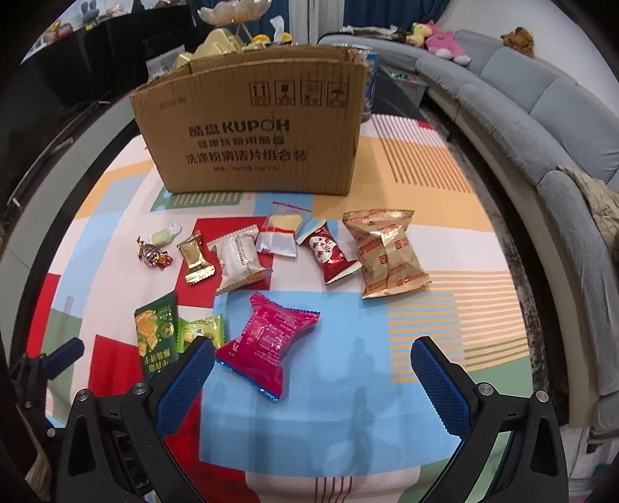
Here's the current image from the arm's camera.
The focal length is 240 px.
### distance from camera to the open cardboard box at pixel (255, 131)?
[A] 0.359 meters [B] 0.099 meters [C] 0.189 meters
C

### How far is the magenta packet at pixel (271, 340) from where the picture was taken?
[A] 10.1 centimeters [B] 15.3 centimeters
B

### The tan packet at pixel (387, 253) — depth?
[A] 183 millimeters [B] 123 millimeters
A

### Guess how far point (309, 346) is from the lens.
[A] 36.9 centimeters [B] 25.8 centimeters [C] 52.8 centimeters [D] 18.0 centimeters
D

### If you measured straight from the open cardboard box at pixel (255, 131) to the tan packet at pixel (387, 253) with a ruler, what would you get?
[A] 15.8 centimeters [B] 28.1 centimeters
A

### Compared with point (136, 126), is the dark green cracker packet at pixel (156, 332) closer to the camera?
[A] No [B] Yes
B

